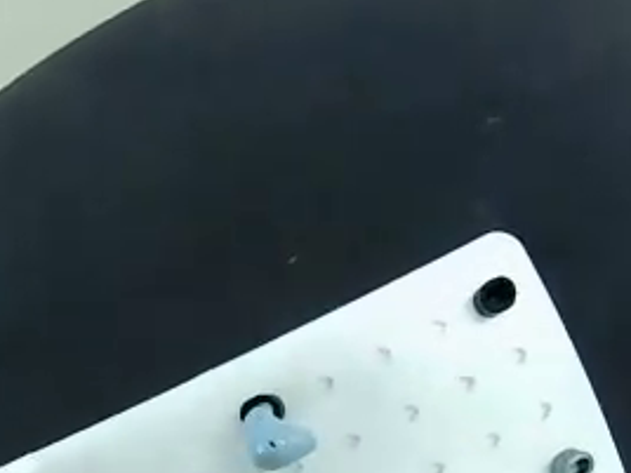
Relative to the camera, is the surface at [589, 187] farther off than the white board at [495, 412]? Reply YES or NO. YES
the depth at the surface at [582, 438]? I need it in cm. approximately 13.8 centimetres
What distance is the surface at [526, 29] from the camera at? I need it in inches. approximately 7.9 inches
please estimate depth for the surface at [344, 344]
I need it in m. approximately 0.155 metres
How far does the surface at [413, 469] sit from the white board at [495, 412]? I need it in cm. approximately 3.2 centimetres
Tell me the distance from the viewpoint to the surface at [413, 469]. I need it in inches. approximately 5.5 inches
